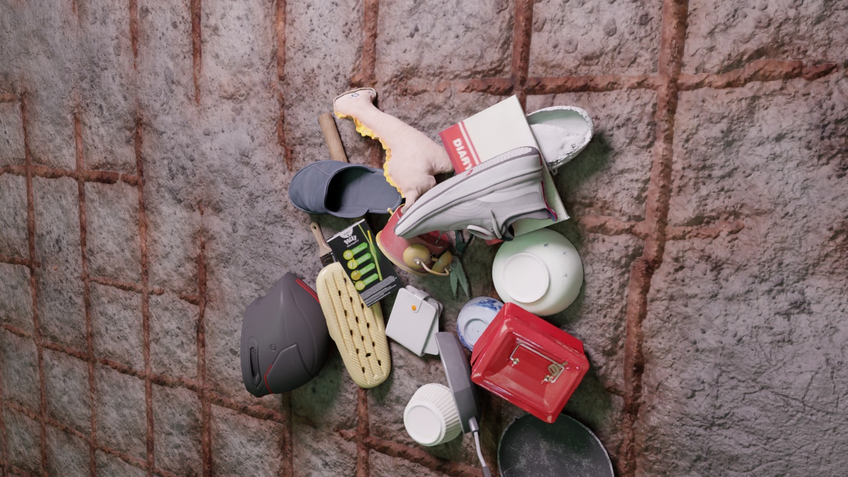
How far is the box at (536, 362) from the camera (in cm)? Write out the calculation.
Opposite edges: (480, 335), (576, 388)
Actual size across the line of sight ≈ 17.8 cm
Apparent size = sqrt((576 - 480)^2 + (388 - 335)^2) = 110 px
Focal length ≈ 610 px
Depth = focal length * actual size / apparent size = 610 * 17.8 / 110 = 98.7 cm
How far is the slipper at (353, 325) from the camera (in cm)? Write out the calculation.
Opposite edges: (336, 262), (376, 386)
Actual size across the line of sight ≈ 25.7 cm
Apparent size = sqrt((376 - 336)^2 + (386 - 262)^2) = 130 px
Depth = focal length * actual size / apparent size = 610 * 25.7 / 130 = 120.6 cm
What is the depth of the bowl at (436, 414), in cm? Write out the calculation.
Opposite edges: (431, 383), (431, 446)
Actual size across the line of sight ≈ 11.9 cm
Apparent size = 446 - 383 = 63 px
Depth = focal length * actual size / apparent size = 610 * 11.9 / 63 = 115.2 cm
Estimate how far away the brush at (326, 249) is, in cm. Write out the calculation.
Opposite edges: (311, 222), (324, 271)
Actual size across the line of sight ≈ 10.6 cm
Apparent size = sqrt((324 - 311)^2 + (271 - 222)^2) = 51 px
Depth = focal length * actual size / apparent size = 610 * 10.6 / 51 = 126.8 cm
